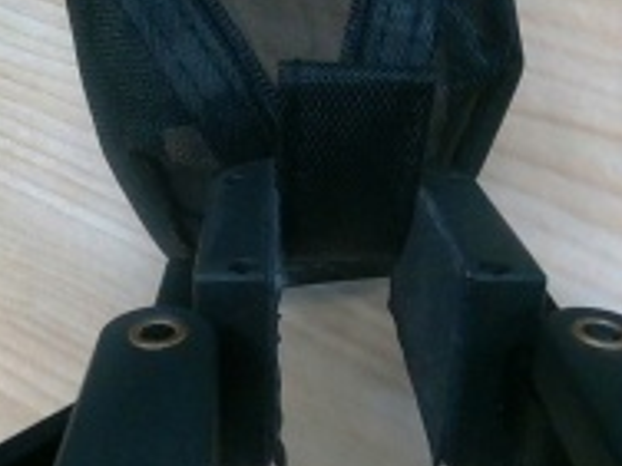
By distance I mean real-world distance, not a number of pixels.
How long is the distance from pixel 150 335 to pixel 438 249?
35 millimetres

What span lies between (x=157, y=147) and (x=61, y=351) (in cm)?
6.5

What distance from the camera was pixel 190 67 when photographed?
101 mm

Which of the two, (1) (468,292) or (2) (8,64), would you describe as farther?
(2) (8,64)

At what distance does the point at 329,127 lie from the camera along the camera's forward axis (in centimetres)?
8.9

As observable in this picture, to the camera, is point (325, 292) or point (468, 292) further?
point (325, 292)

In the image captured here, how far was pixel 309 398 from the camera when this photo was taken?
0.146 m

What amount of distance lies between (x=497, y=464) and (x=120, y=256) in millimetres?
103

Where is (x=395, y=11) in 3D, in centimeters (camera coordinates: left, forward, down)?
(-1.1, 9.7, -3.0)

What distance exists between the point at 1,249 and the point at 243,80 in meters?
0.094

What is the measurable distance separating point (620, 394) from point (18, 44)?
0.605ft

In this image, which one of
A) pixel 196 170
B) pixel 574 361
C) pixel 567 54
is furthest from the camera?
pixel 567 54

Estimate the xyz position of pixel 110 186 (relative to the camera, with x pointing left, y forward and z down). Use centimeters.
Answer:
(4.9, 17.2, -1.1)

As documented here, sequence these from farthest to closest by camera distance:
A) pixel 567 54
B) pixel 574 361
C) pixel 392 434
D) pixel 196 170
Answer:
pixel 567 54 → pixel 392 434 → pixel 196 170 → pixel 574 361

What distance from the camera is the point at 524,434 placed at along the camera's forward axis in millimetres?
82

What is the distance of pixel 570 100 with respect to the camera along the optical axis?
0.589ft

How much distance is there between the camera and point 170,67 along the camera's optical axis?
0.336 feet

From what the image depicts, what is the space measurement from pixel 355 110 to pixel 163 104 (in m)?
0.033

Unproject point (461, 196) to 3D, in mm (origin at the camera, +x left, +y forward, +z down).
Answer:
(-19, 95, -5)

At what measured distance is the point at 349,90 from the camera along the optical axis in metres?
0.087

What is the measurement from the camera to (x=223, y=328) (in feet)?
0.247

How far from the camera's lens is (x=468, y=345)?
7.9 cm
